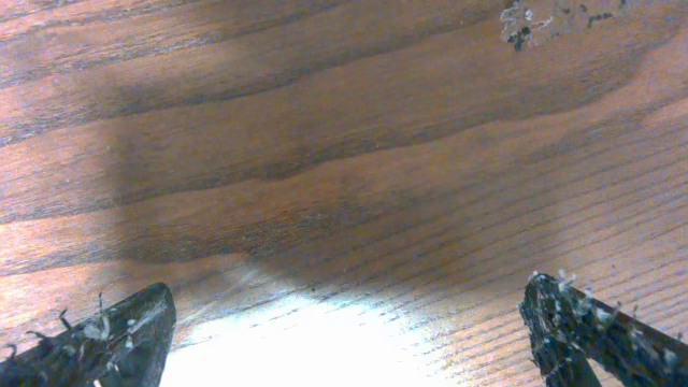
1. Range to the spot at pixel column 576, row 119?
roughly 115 mm
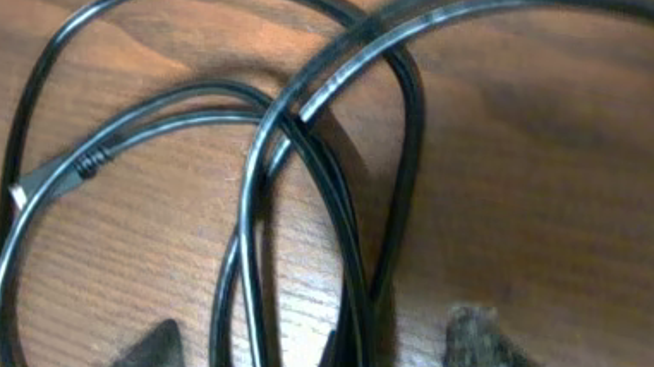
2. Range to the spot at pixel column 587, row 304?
roughly 128 mm
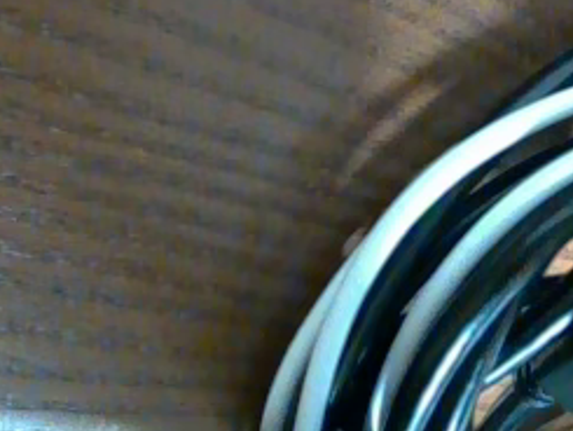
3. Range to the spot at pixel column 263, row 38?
roughly 74 mm
